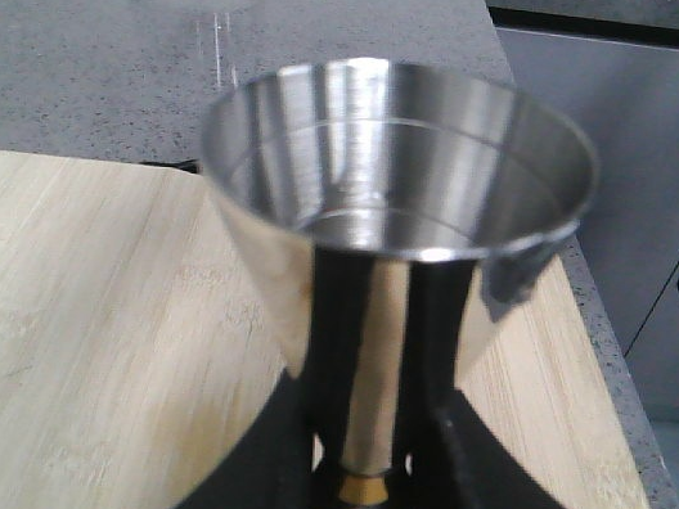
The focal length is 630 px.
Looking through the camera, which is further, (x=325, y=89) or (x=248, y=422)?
(x=248, y=422)

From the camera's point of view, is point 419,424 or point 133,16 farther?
point 133,16

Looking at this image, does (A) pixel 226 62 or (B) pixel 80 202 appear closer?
(B) pixel 80 202

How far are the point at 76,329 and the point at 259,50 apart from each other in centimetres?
28.8

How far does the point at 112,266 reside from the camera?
0.807ft

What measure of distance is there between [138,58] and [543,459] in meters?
0.35

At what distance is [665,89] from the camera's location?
76.3 centimetres

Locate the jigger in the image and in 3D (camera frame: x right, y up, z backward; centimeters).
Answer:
(394, 208), at (1.0, 0.8, -11.6)

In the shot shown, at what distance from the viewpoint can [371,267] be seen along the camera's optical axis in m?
0.06

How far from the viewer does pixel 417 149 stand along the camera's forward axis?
109mm

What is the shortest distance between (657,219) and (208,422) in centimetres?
87.1

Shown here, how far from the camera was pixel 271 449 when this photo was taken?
0.08 m

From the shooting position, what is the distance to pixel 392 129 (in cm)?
10.9

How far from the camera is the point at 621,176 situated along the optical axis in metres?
0.86

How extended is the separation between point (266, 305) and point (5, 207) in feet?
0.74

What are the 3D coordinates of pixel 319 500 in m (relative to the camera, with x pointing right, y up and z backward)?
(-0.002, -0.029, -0.075)

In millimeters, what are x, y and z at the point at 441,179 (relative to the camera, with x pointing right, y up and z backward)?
(18, 13, -110)

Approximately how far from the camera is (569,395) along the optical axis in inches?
8.66
